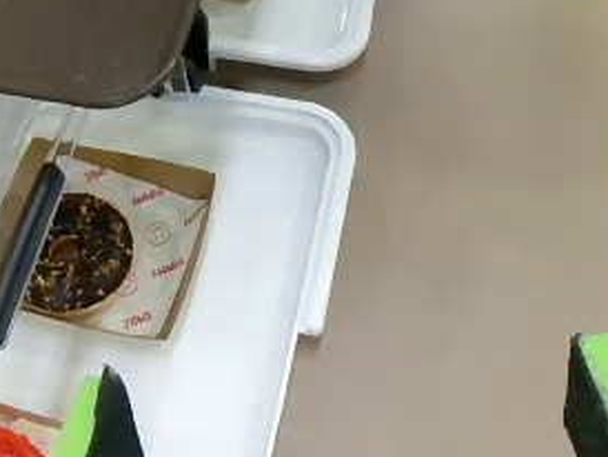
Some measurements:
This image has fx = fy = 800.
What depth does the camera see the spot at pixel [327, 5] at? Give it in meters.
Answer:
The depth is 0.676 meters.
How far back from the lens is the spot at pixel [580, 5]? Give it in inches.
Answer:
Roughly 27.4 inches from the viewpoint.
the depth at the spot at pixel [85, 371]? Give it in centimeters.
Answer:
Around 52.8 centimeters.
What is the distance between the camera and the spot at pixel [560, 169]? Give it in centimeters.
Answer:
Roughly 61.7 centimeters.
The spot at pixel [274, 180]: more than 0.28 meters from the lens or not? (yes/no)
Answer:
Yes
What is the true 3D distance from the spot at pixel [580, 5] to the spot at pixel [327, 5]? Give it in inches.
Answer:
It's about 9.4 inches.
